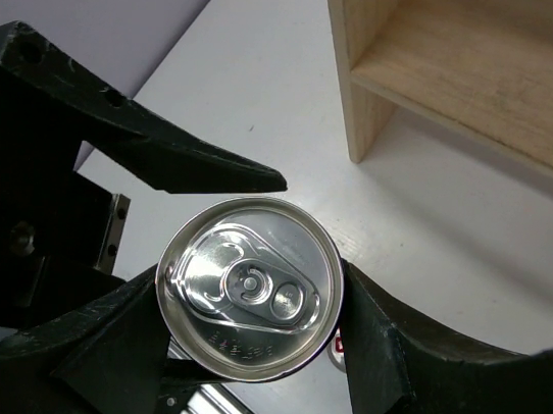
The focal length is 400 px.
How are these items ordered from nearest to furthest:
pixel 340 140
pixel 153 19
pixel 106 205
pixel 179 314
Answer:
pixel 179 314, pixel 106 205, pixel 340 140, pixel 153 19

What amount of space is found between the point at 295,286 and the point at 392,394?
0.139 feet

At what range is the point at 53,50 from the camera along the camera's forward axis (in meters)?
0.148

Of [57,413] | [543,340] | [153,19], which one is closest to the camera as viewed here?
[57,413]

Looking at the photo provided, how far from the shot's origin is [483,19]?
0.344 m

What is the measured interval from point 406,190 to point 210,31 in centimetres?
42.6

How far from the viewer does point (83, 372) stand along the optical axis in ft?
0.245

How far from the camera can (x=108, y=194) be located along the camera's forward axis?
0.208 m

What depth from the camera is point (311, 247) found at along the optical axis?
11.6 centimetres

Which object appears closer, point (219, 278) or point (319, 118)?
point (219, 278)

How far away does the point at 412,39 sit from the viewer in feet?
1.160

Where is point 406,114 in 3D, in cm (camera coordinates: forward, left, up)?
(56.1, -18.0, 12.8)

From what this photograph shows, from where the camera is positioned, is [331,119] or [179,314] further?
[331,119]

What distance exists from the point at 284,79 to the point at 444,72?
326 mm

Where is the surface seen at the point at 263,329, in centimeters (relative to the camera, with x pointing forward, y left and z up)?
(11.2, 0.4, -3.5)

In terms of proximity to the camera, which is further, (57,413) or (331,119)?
(331,119)

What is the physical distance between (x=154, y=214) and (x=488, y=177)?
46.9 cm

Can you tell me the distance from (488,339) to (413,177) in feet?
0.706

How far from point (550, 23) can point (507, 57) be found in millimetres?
43

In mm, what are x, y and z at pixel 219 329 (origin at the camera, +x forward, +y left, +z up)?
(113, 16, -35)

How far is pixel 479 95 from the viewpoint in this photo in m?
0.326

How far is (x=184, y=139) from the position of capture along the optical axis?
0.169 meters

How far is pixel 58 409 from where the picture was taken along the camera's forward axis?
0.218ft
